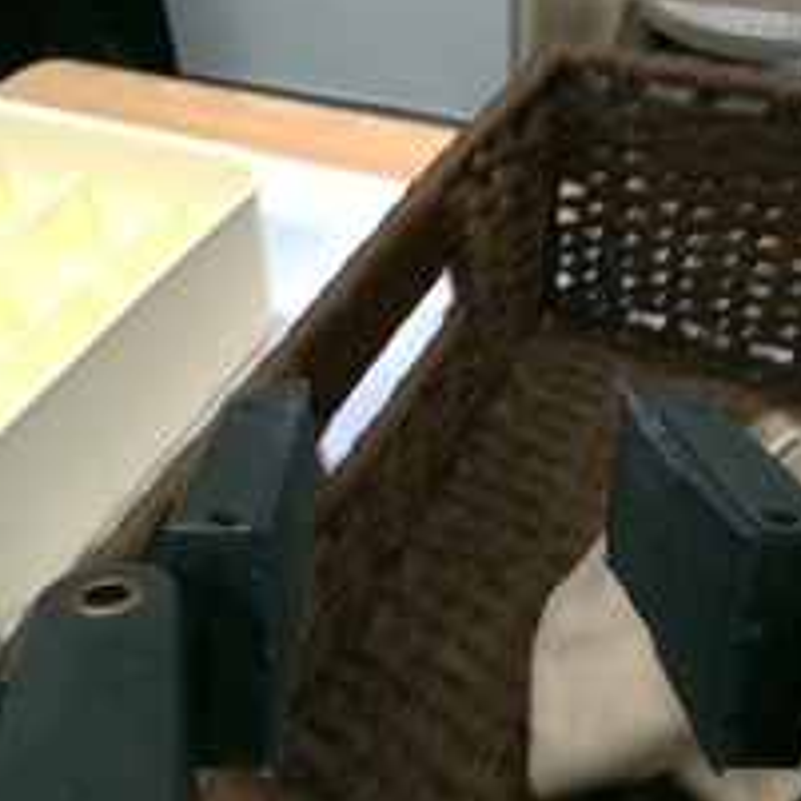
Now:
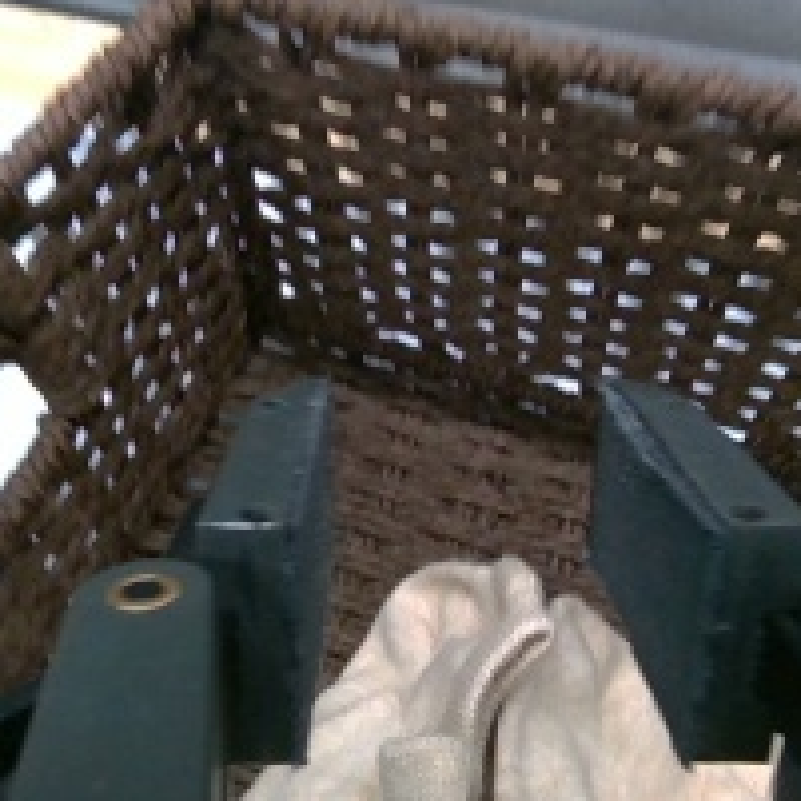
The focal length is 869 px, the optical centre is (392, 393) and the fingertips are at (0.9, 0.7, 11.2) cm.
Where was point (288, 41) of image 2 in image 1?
[614, 87]
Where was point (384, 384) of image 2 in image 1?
[638, 350]
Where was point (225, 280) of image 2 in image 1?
[535, 260]
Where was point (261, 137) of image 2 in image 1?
[577, 156]
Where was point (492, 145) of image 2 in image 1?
[751, 155]
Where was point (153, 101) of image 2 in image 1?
[526, 121]
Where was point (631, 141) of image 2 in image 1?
out of view
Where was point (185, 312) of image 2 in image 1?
[515, 272]
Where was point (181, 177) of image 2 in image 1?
[530, 175]
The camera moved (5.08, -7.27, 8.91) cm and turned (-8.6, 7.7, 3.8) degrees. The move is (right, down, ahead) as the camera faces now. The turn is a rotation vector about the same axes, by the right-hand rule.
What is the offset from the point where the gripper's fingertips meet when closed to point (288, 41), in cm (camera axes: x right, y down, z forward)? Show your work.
Match in image 1: (614, 87)
Lens distortion: small
With the camera's turn undone = (614, 87) rotated by (8.6, -7.7, -3.8) degrees = (478, -71)
Shift in x = 478 − 288 = 190 px
Pixels from centre = 478 − 392 = 86 px
Depth = (focal length × move right − pixels from centre × move ahead) / shift = (869 × 5.08 − 86 × 8.91) / 190 = (4414.52 − 766.26) / 190 = 3648.26 / 190 = 19.2 cm
Right of the camera = (x − centre x) × depth / focal length = (288 − 392) × 19.2 / 869 = -2.3 cm
Down from the camera = (y − centre y) × depth / focal length = (41 − 393) × 19.2 / 869 = -7.8 cm
From the fingertips = (right, down, depth) − fingertips = (-2.3, -7.8, 19.2) − (0.9, 0.7, 11.2) = (-3.2, -8.5, 8.0) cm
Between the fingers? no
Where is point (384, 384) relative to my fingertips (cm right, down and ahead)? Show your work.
Match in image 1: (638, 350)
Lens distortion: small
With the camera's turn undone = (638, 350) rotated by (8.6, -7.7, -3.8) degrees = (512, 208)
Shift in y = 208 − 384 = -176 px
Pixels from centre = 208 − 393 = -185 px
Depth = (focal length × move down − pixels from centre × move ahead) / shift = (869 × (-7.27) − (-185) × 8.91) / (-176) = (-6317.63 − (-1648.35)) / (-176) = -4669.28 / (-176) = 26.5 cm
Right of the camera = (x − centre x) × depth / focal length = (384 − 392) × 26.5 / 869 = -0.2 cm
Down from the camera = (y − centre y) × depth / focal length = (384 − 393) × 26.5 / 869 = -0.3 cm
From the fingertips = (right, down, depth) − fingertips = (-0.2, -0.3, 26.5) − (0.9, 0.7, 11.2) = (-1.1, -1.0, 15.3) cm
Between the fingers? no
